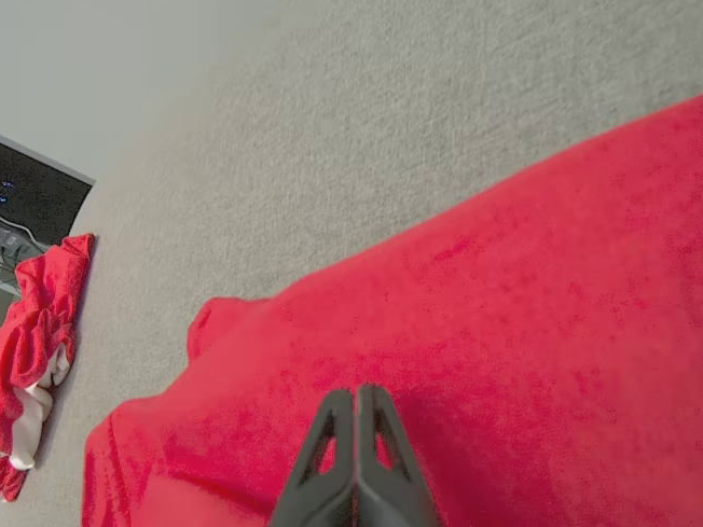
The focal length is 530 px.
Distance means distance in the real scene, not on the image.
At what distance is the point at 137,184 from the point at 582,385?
1.320 feet

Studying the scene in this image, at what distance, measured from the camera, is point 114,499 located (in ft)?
0.560

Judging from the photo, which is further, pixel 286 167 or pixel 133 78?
pixel 133 78

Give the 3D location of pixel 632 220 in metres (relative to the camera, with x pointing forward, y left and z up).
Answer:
(0.105, -0.054, 0.008)

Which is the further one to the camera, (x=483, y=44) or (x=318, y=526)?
(x=483, y=44)

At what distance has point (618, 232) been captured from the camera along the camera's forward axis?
0.346ft

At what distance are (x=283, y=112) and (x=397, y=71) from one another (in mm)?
79

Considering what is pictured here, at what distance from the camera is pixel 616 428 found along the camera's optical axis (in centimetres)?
9.3

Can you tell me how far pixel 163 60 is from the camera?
79.8 centimetres

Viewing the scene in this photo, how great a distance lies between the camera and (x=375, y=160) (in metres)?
0.206

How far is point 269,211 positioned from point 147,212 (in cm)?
17.1

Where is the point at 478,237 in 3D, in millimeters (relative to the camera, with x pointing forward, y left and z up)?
(122, -28, 6)

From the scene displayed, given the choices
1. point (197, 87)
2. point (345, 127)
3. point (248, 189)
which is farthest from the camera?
point (197, 87)

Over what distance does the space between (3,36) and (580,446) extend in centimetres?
93.2

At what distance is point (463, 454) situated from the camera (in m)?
0.110

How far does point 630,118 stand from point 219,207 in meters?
0.209

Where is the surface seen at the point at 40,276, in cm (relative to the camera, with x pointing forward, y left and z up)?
(45.7, 26.8, -1.1)

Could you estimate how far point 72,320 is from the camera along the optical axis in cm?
41.0

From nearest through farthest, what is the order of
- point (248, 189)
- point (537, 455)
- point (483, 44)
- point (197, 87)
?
point (537, 455) < point (483, 44) < point (248, 189) < point (197, 87)

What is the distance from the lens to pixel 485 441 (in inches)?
4.23

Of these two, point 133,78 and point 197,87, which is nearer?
point 197,87

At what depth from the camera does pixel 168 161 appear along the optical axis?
39.2 centimetres

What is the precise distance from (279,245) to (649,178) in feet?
0.508
